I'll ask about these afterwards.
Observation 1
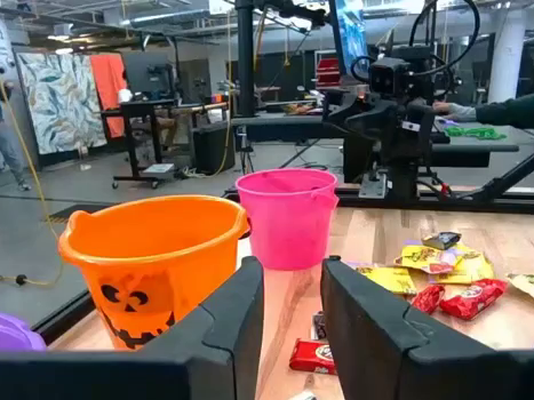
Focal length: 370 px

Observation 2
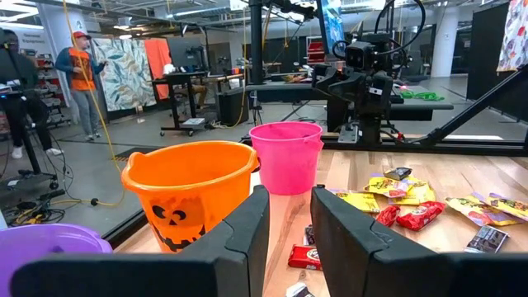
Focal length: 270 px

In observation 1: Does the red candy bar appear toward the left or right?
Right

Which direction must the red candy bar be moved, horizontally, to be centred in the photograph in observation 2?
Left

